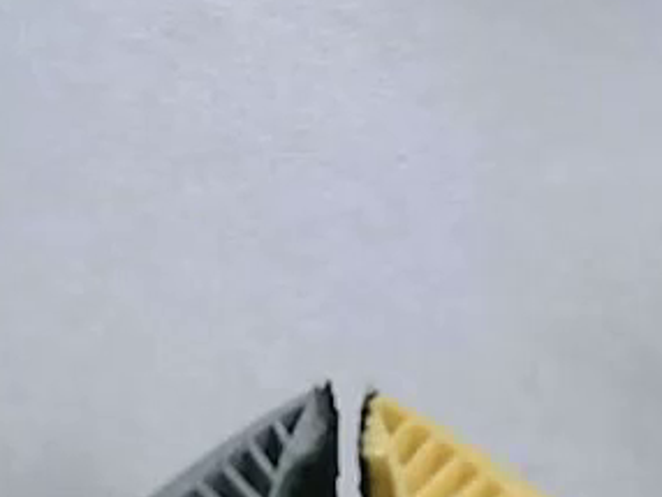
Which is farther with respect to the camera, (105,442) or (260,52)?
(260,52)

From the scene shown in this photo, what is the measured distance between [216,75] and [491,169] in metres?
0.10

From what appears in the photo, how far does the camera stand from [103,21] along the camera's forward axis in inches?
14.63

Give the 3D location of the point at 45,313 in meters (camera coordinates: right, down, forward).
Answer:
(-0.075, 0.017, 0.283)

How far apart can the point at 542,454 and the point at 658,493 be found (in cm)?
2.7

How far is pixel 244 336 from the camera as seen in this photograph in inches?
10.67

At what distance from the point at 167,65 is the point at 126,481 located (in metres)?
0.16

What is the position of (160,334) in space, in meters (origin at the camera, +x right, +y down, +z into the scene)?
(-0.044, 0.022, 0.274)

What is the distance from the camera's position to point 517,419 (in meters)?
0.24

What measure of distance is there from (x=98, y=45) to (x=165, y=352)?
0.454 ft

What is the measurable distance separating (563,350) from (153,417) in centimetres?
10.2

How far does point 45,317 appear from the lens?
282 millimetres

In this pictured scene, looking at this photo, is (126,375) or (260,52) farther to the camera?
(260,52)

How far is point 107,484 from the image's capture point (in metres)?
0.24

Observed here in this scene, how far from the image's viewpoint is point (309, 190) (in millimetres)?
305

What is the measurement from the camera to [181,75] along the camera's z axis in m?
0.35

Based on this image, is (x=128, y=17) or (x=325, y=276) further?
(x=128, y=17)

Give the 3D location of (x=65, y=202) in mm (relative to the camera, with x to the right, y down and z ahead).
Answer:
(-77, -13, 312)

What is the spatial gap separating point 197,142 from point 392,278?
0.273ft

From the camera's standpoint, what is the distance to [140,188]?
313mm

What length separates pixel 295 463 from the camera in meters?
0.12
